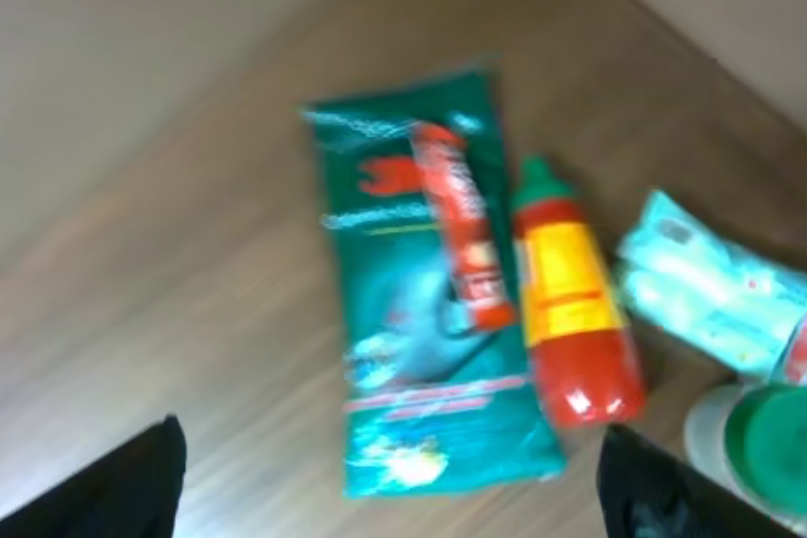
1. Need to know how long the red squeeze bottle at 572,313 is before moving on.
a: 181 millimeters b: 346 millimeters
a
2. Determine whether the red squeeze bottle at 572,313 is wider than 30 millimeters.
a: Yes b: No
a
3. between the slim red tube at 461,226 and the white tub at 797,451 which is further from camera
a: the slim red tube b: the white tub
a
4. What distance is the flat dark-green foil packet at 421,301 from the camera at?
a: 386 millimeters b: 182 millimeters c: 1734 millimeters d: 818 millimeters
a
